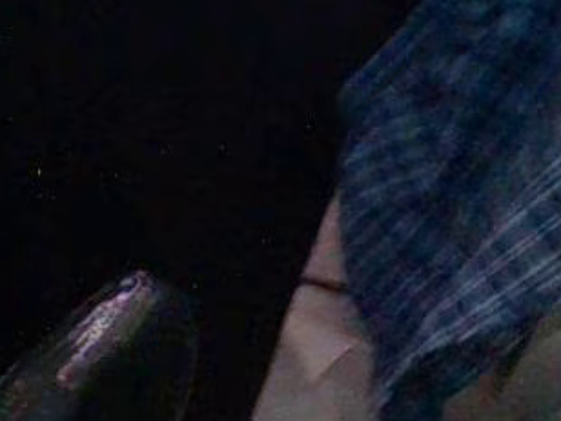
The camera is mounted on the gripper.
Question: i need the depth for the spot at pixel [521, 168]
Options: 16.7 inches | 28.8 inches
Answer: 16.7 inches

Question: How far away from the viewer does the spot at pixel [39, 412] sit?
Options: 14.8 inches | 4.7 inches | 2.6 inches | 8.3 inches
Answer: 2.6 inches

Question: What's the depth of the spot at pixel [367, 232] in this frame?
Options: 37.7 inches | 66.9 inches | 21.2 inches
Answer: 21.2 inches

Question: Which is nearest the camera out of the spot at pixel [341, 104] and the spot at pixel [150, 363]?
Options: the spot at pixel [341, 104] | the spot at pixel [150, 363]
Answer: the spot at pixel [150, 363]

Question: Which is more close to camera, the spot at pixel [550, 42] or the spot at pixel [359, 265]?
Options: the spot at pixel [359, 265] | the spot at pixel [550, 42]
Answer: the spot at pixel [550, 42]

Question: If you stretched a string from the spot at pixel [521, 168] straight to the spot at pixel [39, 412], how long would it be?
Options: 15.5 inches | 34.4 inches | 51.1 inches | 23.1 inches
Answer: 15.5 inches

